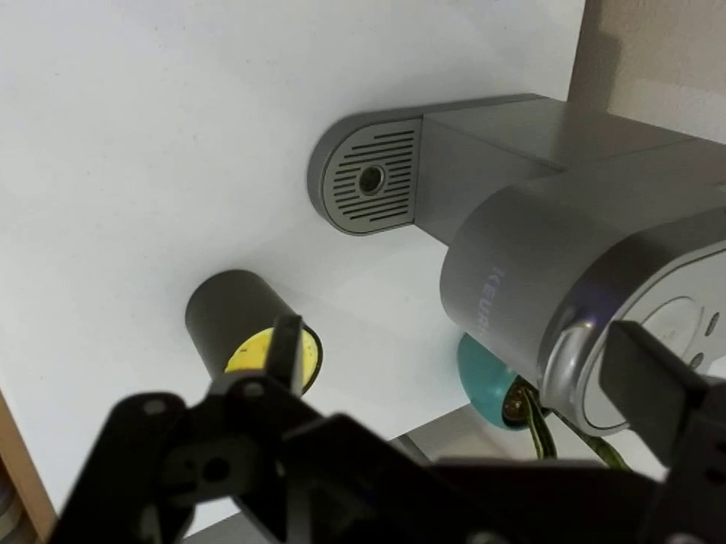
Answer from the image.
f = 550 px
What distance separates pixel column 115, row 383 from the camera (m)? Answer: around 0.490 meters
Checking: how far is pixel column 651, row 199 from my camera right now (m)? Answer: around 0.325 meters
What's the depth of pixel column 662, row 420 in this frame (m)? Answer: around 0.132 meters
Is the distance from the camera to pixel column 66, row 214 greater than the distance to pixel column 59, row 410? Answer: no
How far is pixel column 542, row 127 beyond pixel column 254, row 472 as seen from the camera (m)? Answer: around 0.344 meters
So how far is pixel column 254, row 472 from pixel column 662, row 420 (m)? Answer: around 0.095 meters
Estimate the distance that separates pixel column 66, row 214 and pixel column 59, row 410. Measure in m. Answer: around 0.181 meters
